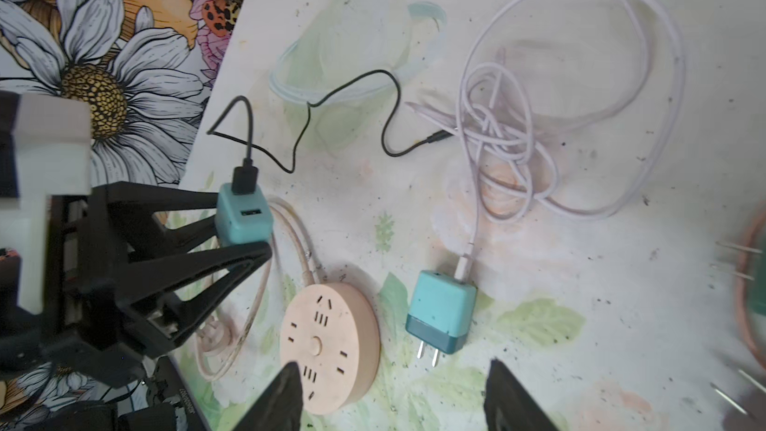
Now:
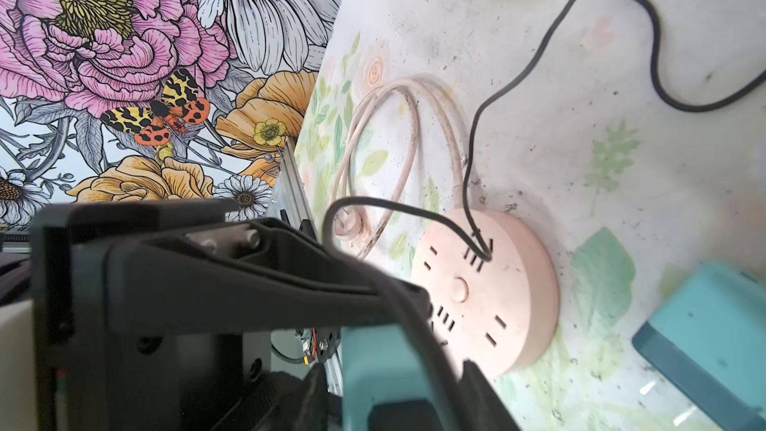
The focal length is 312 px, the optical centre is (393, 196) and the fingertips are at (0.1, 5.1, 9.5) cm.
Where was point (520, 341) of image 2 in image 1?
[356, 360]
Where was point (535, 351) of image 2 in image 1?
[369, 367]
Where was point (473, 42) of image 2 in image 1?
[302, 175]
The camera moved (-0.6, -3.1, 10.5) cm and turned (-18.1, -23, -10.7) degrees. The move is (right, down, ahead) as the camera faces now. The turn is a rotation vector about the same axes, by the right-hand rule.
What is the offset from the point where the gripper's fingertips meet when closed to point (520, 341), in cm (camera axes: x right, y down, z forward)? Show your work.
Same point in image 1: (356, 360)
Lens distortion: small
Corrected for the turn = (356, 360) rotated by (18.1, 23, 10.7) degrees = (462, 253)
Parallax in y = 253 - 341 = -88 px
Pixels from centre = 253 - 196 = 57 px
Depth = (focal length * move down - pixels from centre * move ahead) / parallax = (312 * (-3.1) - 57 * 10.5) / (-88) = (-967.2 - 598.5) / (-88) = -1565.7 / (-88) = 17.8 cm
Right of the camera ~ 7.2 cm
Down from the camera ~ 7.6 cm
From the fingertips = (right, down, depth) - fingertips = (7.2, 7.6, 17.8) - (0.1, 5.1, 9.5) = (7.1, 2.5, 8.3) cm
Would closing now pinch that exact spot? no
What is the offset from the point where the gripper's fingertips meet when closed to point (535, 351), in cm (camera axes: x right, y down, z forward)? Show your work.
Same point in image 1: (369, 367)
Lens distortion: small
Corrected for the turn = (369, 367) rotated by (18.1, 23, 10.7) degrees = (473, 262)
Parallax in y = 262 - 351 = -89 px
Pixels from centre = 262 - 196 = 66 px
Depth = (focal length * move down - pixels from centre * move ahead) / parallax = (312 * (-3.1) - 66 * 10.5) / (-89) = (-967.2 - 693) / (-89) = -1660.2 / (-89) = 18.7 cm
Right of the camera ~ 8.5 cm
Down from the camera ~ 8.7 cm
From the fingertips = (right, down, depth) - fingertips = (8.5, 8.7, 18.7) - (0.1, 5.1, 9.5) = (8.4, 3.6, 9.2) cm
Would closing now pinch that exact spot? no
